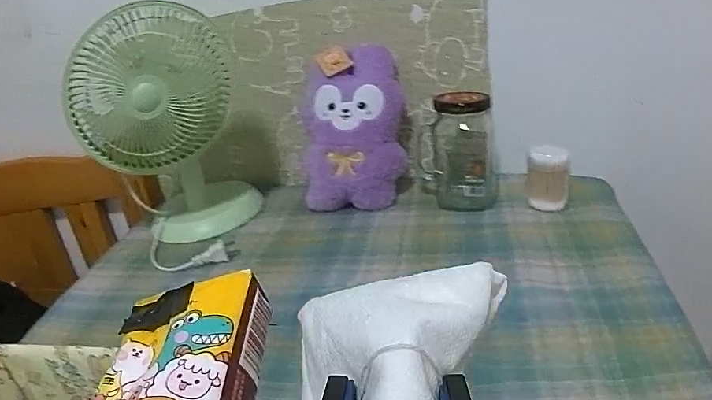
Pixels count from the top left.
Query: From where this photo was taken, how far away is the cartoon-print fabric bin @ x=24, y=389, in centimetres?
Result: 29.3
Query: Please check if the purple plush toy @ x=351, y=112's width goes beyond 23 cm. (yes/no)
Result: No.
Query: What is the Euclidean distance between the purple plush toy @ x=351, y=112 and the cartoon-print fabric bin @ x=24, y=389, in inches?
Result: 19.1
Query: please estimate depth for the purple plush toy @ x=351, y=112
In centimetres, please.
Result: 59.6
